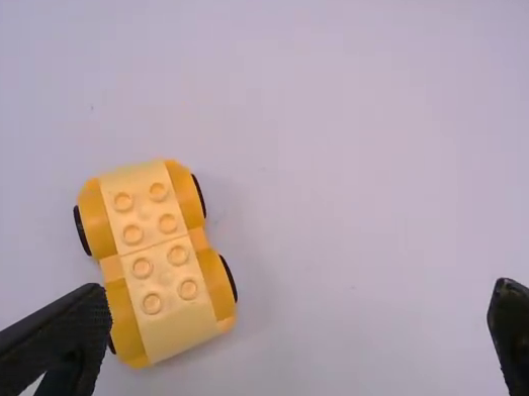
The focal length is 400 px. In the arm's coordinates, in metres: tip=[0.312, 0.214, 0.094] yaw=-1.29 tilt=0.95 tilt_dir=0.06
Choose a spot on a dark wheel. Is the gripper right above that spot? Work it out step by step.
Dark wheel: at (77, 214)
Going straight down, the gripper lands at: (232, 331)
Offset right in the picture ≈ -0.078 m
Offset up in the picture ≈ 0.050 m
Picture right, in the arm's axes = (cos(yaw), sin(yaw)) = (cos(-1.29), sin(-1.29)) = (0.277, -0.961)
Picture up, in the arm's axes = (-sin(yaw), cos(yaw)) = (0.961, 0.277)
Move = offset right × picture right + offset up × picture up = -0.078 × (0.277, -0.961) + 0.050 × (0.961, 0.277) = (0.026, 0.089) m
Target = tip + move = (0.312, 0.214) + (0.026, 0.089) = (0.338, 0.303) m
Distance to move = √(0.026² + 0.089²) = 0.093 m
Lined up (within 0.02 m)? 0.093 ≥ 0.02, so no
